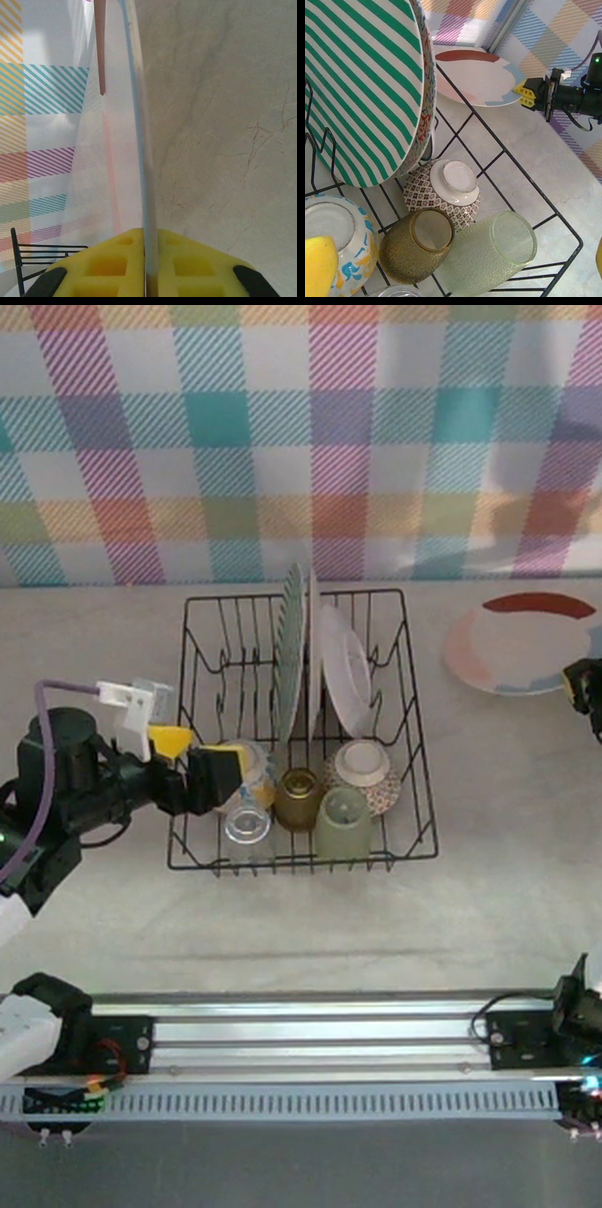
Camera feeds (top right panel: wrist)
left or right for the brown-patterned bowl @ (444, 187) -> left
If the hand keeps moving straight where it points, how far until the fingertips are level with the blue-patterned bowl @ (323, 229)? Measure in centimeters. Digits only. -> 11.5
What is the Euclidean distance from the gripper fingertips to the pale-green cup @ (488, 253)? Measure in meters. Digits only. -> 0.172
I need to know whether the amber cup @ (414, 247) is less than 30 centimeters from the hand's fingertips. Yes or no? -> Yes.
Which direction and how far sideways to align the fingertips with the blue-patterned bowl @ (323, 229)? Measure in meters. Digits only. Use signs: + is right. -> -0.132
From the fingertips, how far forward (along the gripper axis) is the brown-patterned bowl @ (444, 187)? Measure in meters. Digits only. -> 0.213
